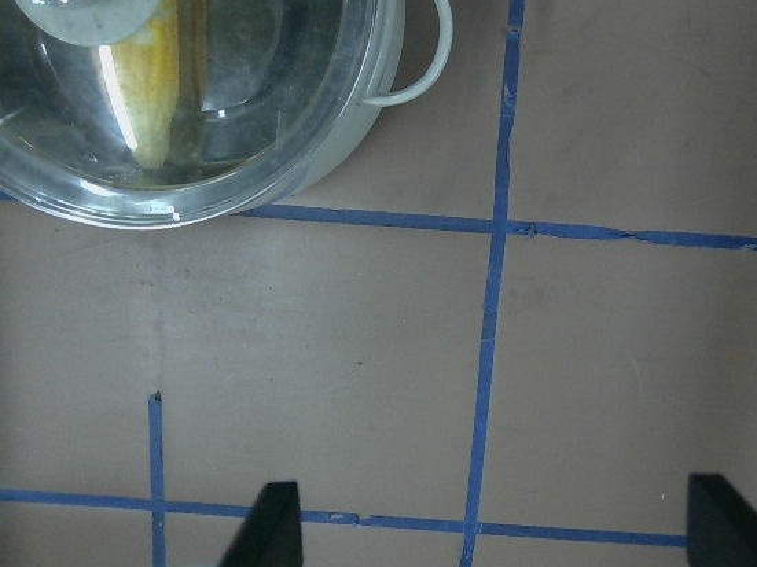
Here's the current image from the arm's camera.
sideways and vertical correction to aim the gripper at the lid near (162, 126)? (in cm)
16.4 centimeters to the left, 10.9 centimeters up

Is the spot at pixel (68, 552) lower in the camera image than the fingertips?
yes

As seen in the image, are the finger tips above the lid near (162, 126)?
no

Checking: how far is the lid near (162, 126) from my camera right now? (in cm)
about 34.6 centimeters

